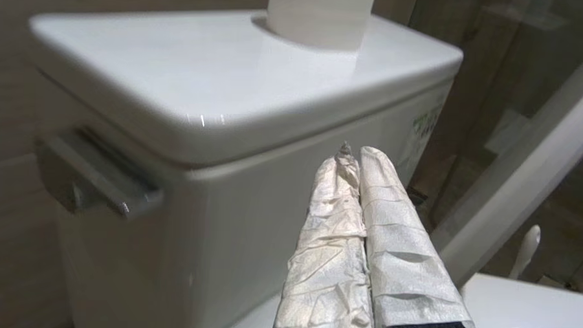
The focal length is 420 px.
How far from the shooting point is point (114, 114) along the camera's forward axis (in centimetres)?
23.2

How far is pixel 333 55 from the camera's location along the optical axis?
1.203 ft

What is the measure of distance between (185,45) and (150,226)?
124 mm

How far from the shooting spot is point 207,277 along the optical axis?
0.898 ft

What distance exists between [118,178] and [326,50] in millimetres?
213

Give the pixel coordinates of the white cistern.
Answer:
(210, 142)

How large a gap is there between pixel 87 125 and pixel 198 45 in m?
0.094

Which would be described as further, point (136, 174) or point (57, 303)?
point (57, 303)

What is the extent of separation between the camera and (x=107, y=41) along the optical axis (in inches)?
10.40

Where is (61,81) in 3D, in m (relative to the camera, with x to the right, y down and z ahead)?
(-0.133, -0.047, 0.253)

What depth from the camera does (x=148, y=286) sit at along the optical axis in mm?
285

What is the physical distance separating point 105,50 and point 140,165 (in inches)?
2.89

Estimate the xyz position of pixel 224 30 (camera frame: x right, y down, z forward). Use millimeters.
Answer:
(-54, -106, 345)

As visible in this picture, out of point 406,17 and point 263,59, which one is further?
point 406,17

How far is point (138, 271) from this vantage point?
0.941ft

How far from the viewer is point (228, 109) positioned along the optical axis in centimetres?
22.9

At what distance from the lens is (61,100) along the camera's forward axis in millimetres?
261

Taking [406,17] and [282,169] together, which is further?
[406,17]
